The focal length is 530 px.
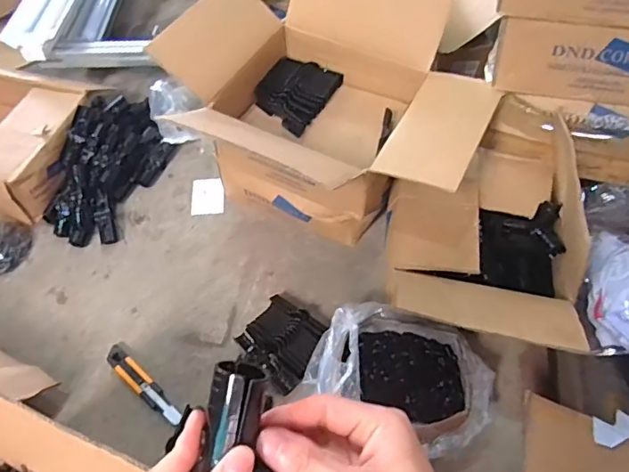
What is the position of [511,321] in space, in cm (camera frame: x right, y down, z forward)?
(27.0, 11.7, 72.3)

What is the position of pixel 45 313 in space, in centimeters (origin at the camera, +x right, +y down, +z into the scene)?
(-49.7, 14.4, 97.7)

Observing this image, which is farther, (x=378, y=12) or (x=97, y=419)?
(x=378, y=12)

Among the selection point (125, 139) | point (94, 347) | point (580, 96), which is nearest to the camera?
point (580, 96)

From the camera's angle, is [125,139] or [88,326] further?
[125,139]

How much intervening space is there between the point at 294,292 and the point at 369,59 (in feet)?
1.547

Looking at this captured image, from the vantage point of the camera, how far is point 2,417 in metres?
0.624

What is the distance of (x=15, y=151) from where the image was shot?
3.450 feet

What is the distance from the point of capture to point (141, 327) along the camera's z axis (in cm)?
94.9

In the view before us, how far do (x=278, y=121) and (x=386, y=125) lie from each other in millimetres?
204

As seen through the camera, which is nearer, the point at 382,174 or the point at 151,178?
the point at 382,174

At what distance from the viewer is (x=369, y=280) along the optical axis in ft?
3.325

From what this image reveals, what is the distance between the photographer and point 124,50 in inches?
51.53

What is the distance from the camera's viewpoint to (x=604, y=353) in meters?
0.848

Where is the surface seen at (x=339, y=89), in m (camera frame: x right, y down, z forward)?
(0.050, -0.286, 1.030)

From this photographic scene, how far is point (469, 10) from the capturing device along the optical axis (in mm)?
1245

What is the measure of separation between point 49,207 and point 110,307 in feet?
0.900

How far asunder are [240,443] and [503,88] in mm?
769

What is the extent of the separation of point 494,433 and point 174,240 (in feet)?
2.238

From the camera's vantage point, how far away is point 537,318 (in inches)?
29.04

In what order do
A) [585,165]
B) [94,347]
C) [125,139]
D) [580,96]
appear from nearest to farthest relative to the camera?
[580,96] < [94,347] < [585,165] < [125,139]

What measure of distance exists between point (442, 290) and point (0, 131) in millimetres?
965

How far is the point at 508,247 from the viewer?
922 millimetres
